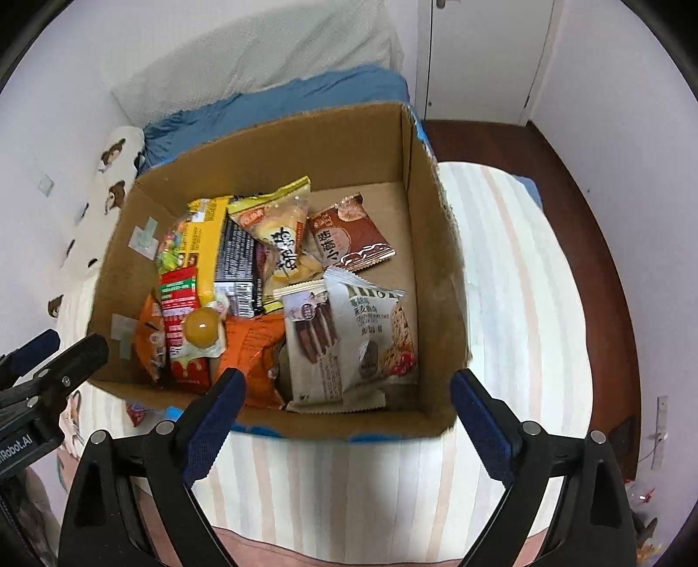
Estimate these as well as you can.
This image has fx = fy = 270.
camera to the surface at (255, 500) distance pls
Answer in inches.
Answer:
The depth is 8.1 in.
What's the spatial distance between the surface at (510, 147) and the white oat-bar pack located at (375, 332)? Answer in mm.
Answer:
Just about 1816 mm.
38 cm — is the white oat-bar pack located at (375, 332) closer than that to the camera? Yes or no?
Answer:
yes
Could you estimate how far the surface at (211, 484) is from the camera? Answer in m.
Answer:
0.213 m or so.
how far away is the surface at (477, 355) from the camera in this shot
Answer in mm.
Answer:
About 213 mm.
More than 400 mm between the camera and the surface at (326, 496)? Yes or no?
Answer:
no
